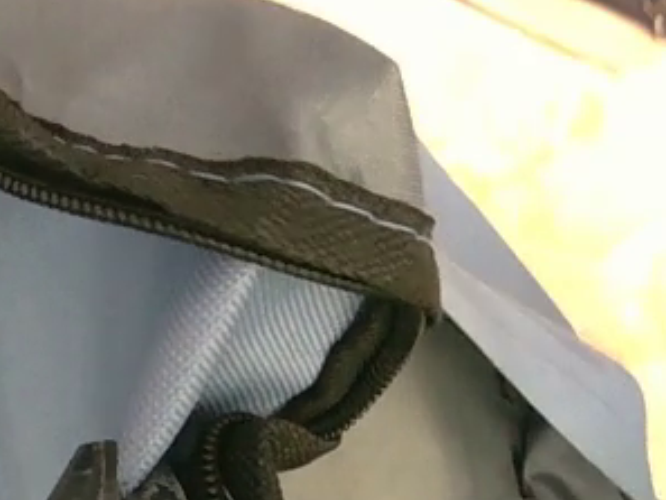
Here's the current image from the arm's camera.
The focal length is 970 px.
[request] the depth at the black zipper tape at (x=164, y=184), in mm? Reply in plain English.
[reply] The distance between the camera and the black zipper tape at (x=164, y=184) comes out to 129 mm.
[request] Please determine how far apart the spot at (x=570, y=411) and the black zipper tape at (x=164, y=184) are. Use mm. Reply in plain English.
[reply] Measured in 3D, the distance from the spot at (x=570, y=411) to the black zipper tape at (x=164, y=184) is 158 mm.
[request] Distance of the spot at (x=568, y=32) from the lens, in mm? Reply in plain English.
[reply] The estimated depth of the spot at (x=568, y=32) from the camera is 357 mm.
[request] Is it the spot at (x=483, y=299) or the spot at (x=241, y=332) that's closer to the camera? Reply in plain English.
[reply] Looking at the spot at (x=483, y=299) and the spot at (x=241, y=332), what sits nearer the lens is the spot at (x=241, y=332).
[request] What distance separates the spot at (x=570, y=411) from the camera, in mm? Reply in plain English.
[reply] The distance from the camera to the spot at (x=570, y=411) is 256 mm.
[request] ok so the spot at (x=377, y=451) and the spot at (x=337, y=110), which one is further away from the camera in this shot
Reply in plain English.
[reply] Between the spot at (x=377, y=451) and the spot at (x=337, y=110), the one lying at greater depth is the spot at (x=377, y=451).
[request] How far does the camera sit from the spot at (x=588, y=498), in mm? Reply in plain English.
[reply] In this image, the depth of the spot at (x=588, y=498) is roughly 319 mm.
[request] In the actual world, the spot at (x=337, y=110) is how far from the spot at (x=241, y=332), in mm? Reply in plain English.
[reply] The segment joining the spot at (x=337, y=110) and the spot at (x=241, y=332) has a length of 34 mm.
